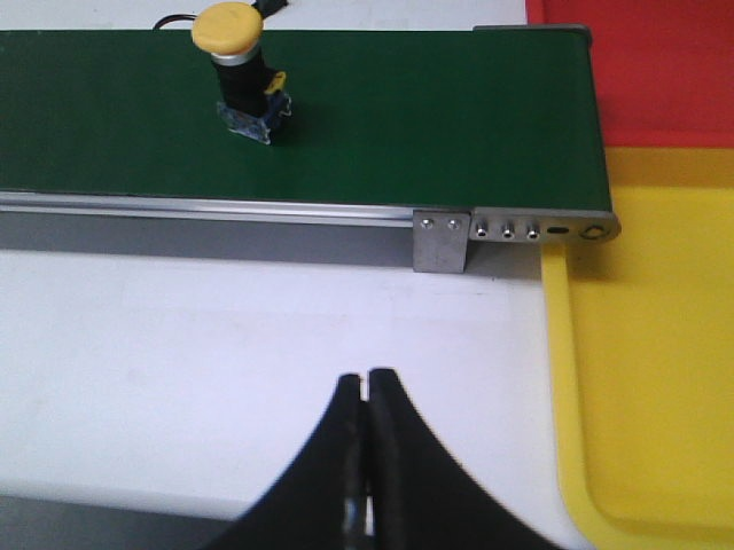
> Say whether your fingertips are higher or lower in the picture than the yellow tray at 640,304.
lower
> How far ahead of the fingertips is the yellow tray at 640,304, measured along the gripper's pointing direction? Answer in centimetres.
22.5
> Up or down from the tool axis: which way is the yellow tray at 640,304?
down
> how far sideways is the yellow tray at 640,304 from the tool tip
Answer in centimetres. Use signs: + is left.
-16.8
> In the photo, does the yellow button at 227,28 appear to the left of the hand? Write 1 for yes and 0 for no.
1
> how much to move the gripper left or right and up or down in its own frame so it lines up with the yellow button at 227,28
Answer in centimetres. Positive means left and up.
7.6, 8.1
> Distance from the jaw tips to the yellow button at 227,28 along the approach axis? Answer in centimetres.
22.7
